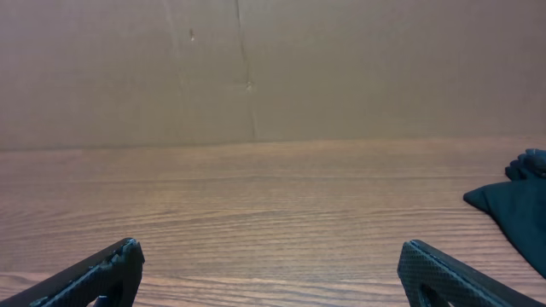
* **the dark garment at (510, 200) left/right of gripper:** right
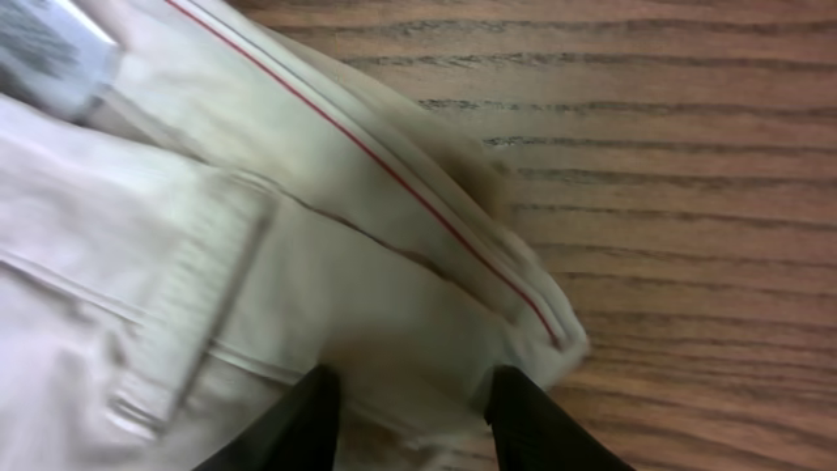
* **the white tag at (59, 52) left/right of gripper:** left
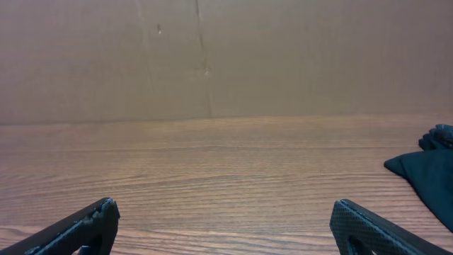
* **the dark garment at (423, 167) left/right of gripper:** right
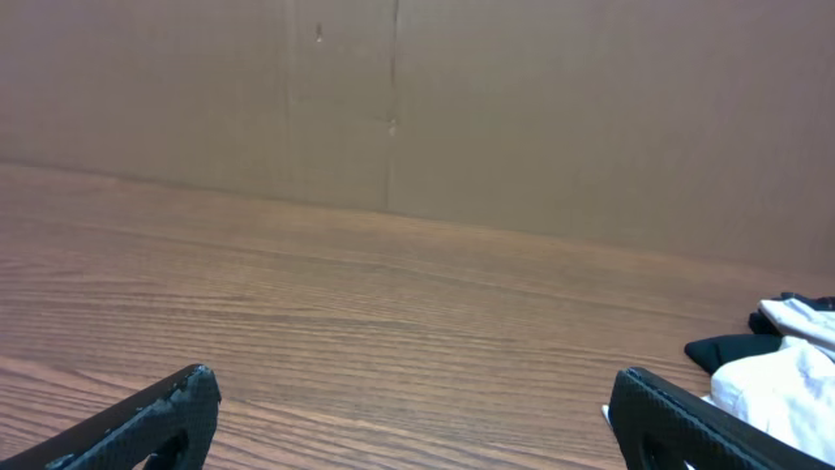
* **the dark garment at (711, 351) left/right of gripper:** right
